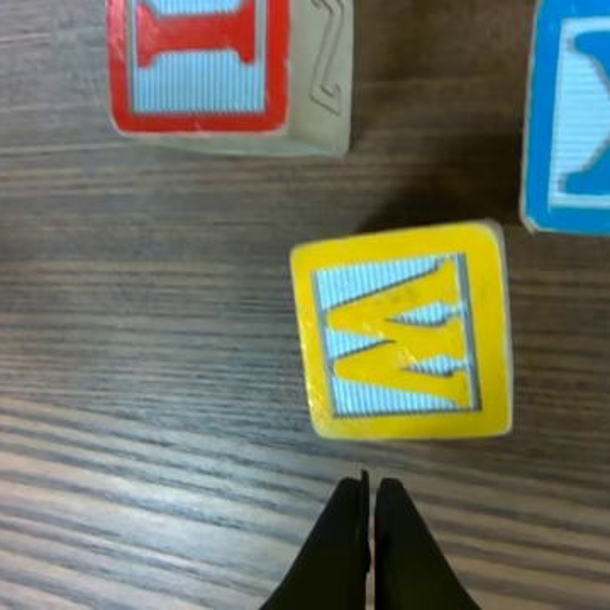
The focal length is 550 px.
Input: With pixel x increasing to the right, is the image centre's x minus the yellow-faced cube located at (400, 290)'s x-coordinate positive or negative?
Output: Negative.
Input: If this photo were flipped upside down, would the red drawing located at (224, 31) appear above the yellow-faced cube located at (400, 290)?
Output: No.
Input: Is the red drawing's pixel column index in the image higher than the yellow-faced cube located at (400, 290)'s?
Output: No.
